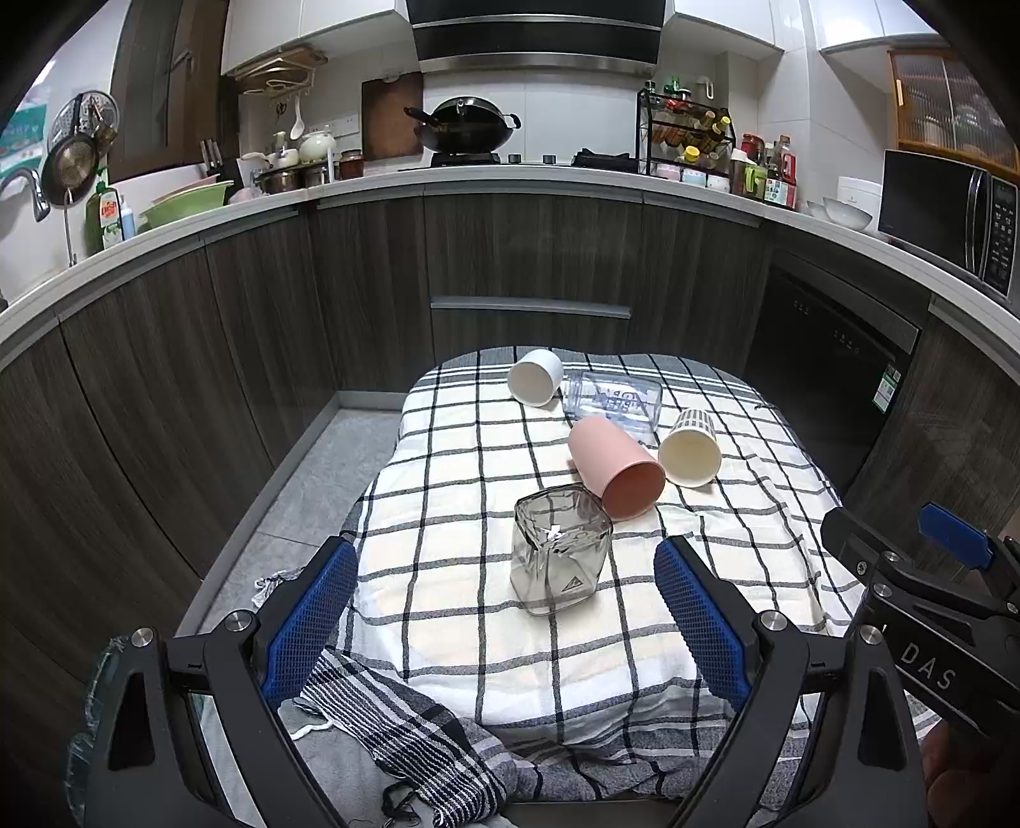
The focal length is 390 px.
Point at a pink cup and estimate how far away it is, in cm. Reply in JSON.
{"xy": [618, 470], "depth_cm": 33.8}
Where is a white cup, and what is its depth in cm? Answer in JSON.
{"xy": [533, 381], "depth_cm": 52.4}
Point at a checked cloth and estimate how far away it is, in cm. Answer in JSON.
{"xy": [486, 702], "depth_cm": 23.2}
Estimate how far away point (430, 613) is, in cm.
29.1
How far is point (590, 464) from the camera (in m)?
0.38
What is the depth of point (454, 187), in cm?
89.8
